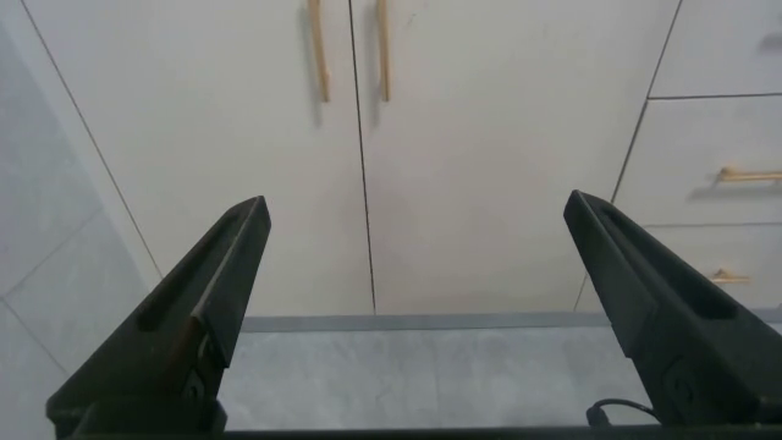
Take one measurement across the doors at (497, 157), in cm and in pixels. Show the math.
Real size ≈ 39.4 cm
Edge pixels: (365, 157), (623, 157)
Size in pixels = 623 - 365 = 258 px
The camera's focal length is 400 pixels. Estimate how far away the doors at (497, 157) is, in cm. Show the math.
Depth = focal length · real size / size in pixels = 400 · 39.4 / 258 = 61.1 cm
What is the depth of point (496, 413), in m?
0.75
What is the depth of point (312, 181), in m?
0.63
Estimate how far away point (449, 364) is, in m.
0.83
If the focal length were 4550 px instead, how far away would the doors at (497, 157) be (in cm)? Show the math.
Depth = focal length · real size / size in pixels = 4550 · 39.4 / 258 = 694.8 cm
